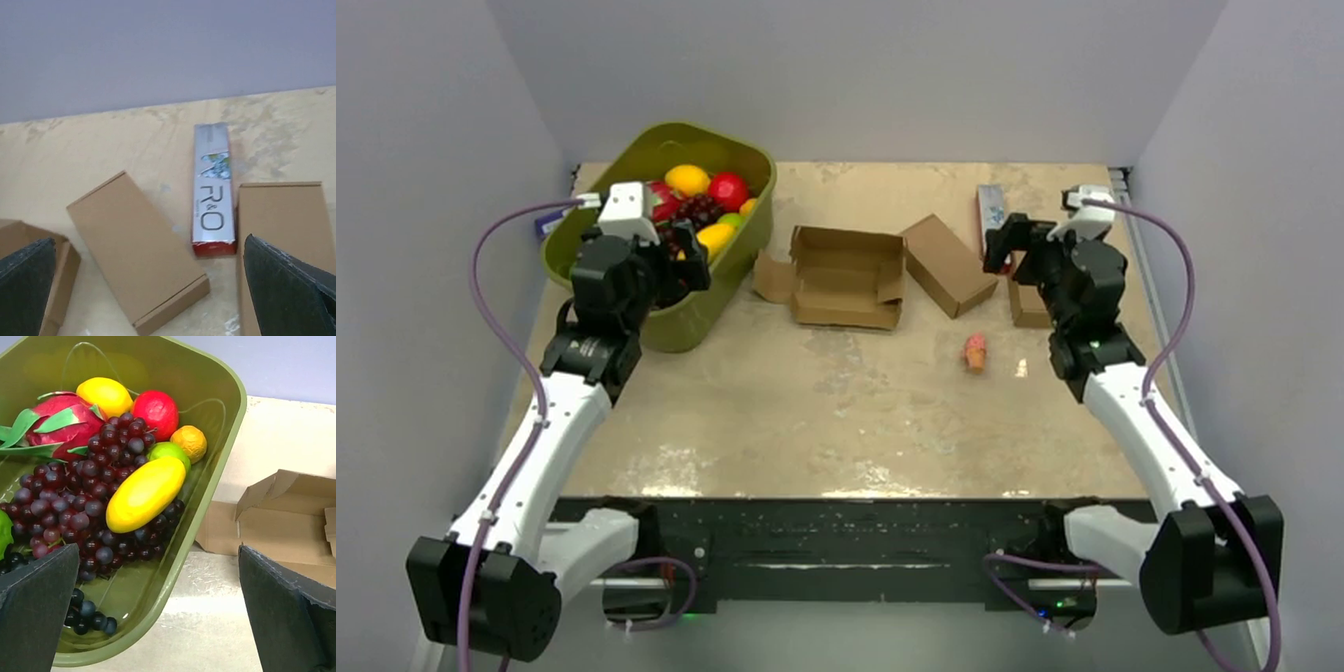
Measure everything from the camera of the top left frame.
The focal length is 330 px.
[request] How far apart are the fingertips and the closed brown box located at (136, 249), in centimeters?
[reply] 22.0
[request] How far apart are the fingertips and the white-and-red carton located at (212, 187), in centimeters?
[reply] 26.8
